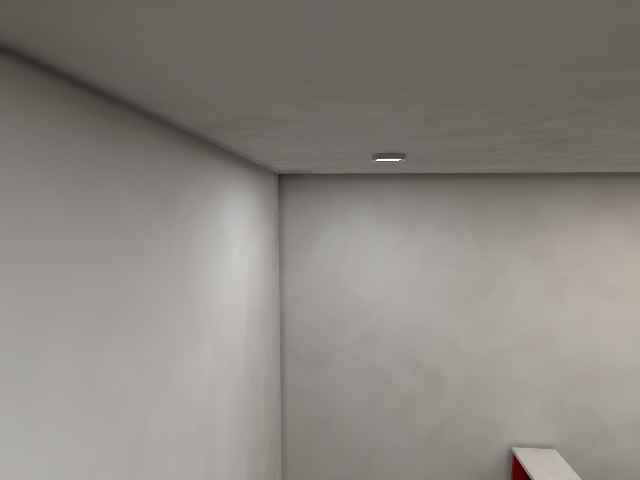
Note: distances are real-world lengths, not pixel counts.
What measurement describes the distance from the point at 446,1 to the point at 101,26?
330 mm

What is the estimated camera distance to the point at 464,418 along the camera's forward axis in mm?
2099

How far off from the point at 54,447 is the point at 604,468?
2866 mm

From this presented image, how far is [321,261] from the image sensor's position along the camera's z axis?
2.054 meters

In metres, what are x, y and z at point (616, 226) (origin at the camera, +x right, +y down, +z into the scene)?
(1.672, -0.076, 1.918)

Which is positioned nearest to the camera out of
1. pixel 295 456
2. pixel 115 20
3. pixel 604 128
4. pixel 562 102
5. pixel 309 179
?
pixel 115 20

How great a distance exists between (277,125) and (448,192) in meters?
1.457

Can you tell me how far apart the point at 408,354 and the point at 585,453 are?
4.038 feet

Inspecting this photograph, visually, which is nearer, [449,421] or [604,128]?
[604,128]

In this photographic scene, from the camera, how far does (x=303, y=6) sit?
0.303 m

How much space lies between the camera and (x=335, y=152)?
1174 millimetres

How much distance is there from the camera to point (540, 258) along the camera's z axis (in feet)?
6.448

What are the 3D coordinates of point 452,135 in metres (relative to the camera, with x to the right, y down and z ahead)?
(0.342, -0.270, 0.877)

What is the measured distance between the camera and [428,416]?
2113 mm

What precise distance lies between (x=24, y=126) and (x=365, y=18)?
41.8 centimetres

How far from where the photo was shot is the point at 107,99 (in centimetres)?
55.7

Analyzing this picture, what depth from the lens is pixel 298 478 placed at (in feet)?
7.276

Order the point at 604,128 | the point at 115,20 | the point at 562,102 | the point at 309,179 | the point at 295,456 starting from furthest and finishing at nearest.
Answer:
the point at 295,456 > the point at 309,179 > the point at 604,128 > the point at 562,102 > the point at 115,20

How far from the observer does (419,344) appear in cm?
206.8

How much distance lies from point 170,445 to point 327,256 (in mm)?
1382

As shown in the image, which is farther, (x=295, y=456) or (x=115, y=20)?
(x=295, y=456)

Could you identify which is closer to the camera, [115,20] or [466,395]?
[115,20]

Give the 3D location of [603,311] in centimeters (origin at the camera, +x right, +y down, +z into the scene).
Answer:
(164.4, 41.5, 197.3)
